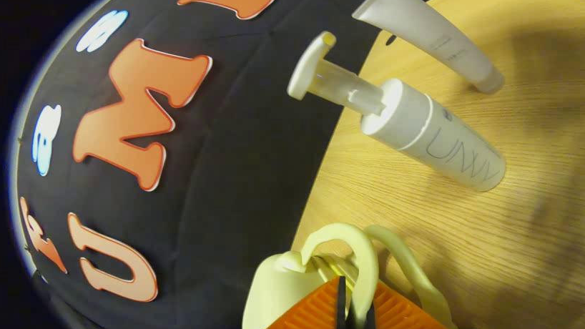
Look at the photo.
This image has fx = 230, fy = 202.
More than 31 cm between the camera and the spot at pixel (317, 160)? yes
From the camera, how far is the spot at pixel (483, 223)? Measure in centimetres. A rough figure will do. 14 cm
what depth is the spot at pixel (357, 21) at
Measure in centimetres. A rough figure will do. 52 cm
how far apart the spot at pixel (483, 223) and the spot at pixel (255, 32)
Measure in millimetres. 677 mm
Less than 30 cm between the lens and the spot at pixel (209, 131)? no
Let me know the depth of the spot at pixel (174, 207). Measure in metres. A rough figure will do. 0.54 m
